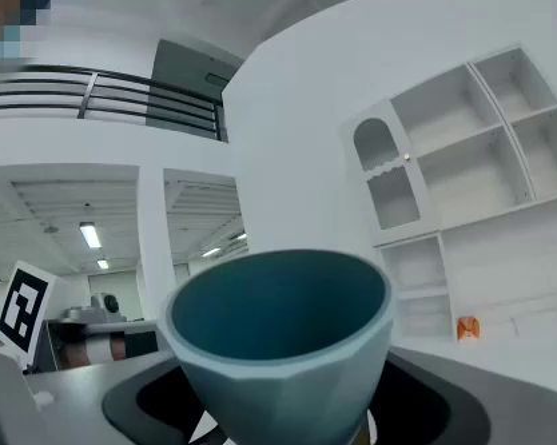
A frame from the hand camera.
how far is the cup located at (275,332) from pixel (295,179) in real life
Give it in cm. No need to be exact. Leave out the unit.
149

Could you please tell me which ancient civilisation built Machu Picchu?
Machu Picchu was built by the Inca civilisation.

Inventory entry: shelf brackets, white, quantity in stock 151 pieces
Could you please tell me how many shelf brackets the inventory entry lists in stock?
151 pieces

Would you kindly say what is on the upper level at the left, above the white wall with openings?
A dark metal railing

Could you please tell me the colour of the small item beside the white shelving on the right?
The small item beside the white shelving is orange.

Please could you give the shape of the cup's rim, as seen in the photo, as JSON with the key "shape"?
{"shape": "oval"}

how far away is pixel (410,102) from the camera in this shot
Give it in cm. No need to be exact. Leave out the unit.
77

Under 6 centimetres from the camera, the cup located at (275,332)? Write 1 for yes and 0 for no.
0

